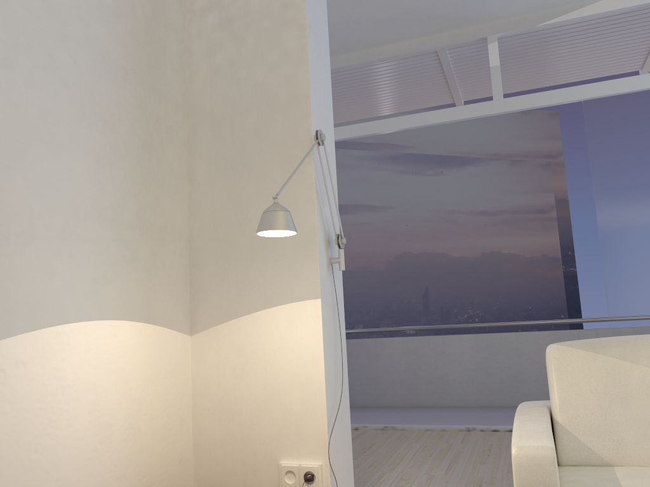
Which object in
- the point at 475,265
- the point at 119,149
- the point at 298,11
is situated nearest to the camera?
the point at 119,149

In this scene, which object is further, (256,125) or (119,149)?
(256,125)

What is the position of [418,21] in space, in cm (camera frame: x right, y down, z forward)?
(83, -197, 501)

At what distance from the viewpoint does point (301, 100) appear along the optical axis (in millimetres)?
2788

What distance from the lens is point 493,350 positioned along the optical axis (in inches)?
230

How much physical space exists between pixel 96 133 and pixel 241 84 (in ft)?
2.81

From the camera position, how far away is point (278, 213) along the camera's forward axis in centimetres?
204

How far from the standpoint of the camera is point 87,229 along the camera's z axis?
2.24 meters

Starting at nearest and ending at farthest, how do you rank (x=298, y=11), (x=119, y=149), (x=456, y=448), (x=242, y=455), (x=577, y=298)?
(x=119, y=149), (x=242, y=455), (x=298, y=11), (x=456, y=448), (x=577, y=298)

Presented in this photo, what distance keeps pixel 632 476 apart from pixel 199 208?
86.7 inches

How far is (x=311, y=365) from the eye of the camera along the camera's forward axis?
103 inches

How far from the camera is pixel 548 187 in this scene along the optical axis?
37.5 ft

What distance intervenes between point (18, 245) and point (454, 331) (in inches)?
357

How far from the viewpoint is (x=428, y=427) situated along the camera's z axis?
193 inches

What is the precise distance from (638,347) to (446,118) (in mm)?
3293

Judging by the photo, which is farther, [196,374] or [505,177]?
[505,177]

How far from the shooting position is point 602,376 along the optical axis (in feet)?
7.38

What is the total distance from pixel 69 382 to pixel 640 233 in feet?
14.1

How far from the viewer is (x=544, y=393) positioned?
18.5 ft

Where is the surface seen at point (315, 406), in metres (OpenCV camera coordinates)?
(-0.04, 0.75, 2.58)

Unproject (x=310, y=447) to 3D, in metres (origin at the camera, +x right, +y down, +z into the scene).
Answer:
(-0.07, 0.93, 2.57)

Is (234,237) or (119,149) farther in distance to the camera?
(234,237)

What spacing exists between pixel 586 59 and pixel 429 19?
1.91 m
